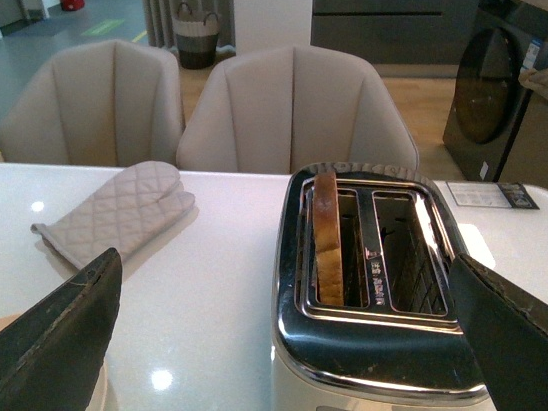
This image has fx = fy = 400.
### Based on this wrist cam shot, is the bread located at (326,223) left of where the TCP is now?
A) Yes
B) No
B) No

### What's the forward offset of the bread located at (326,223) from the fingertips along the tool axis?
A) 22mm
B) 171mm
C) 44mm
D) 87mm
B) 171mm

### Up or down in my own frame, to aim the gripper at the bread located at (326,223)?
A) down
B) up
A) down

